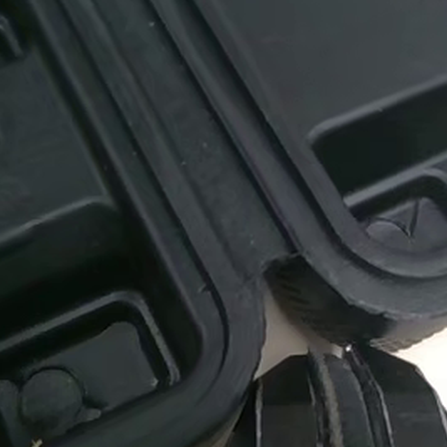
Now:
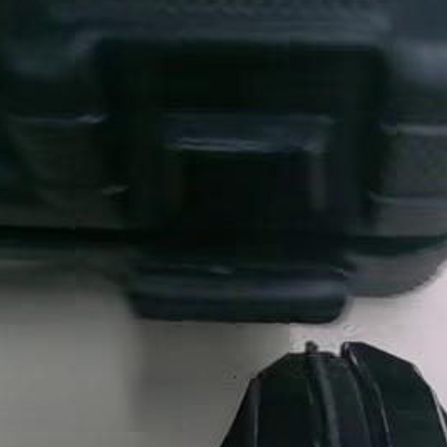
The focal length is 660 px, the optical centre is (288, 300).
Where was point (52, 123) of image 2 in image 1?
moved
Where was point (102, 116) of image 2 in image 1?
moved
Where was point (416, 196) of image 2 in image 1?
moved
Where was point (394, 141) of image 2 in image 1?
moved
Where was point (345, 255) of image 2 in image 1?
moved
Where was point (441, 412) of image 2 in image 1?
on the gripper
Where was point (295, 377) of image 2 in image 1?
on the gripper
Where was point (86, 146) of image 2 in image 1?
moved
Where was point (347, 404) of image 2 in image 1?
on the gripper
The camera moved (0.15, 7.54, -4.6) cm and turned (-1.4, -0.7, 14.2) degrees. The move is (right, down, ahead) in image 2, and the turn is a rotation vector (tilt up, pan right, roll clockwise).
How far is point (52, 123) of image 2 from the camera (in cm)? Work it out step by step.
In image 1: it moved, so can't triangulate
Depth ≈ 6.5 cm
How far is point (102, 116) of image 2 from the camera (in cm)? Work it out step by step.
In image 1: it moved, so can't triangulate
Depth ≈ 6.6 cm
